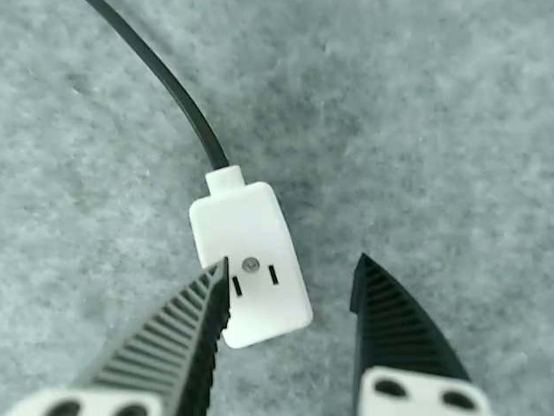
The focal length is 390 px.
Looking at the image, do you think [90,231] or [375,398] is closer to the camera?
[375,398]

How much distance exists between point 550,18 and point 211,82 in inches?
4.62

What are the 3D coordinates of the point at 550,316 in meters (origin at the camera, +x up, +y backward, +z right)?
(-0.038, -0.139, 0.095)

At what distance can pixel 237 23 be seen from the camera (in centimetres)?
14.1

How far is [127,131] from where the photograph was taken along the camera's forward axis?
147mm

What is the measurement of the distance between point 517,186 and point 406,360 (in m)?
0.087

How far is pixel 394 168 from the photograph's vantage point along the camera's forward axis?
140 mm

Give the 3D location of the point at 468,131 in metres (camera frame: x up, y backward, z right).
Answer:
(0.026, -0.137, 0.066)

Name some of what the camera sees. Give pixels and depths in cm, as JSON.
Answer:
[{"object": "white outlet socket", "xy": [251, 261], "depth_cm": 12.3}]

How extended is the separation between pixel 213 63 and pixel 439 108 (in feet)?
0.265

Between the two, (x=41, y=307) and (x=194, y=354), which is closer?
(x=194, y=354)

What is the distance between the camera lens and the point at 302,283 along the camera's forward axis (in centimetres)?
12.2

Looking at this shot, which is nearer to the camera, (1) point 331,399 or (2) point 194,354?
(2) point 194,354

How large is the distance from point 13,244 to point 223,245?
91 mm

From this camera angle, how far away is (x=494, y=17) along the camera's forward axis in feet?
0.439

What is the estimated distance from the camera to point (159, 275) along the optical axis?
14.9 cm

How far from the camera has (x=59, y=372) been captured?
0.509ft

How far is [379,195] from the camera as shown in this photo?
14.1 cm
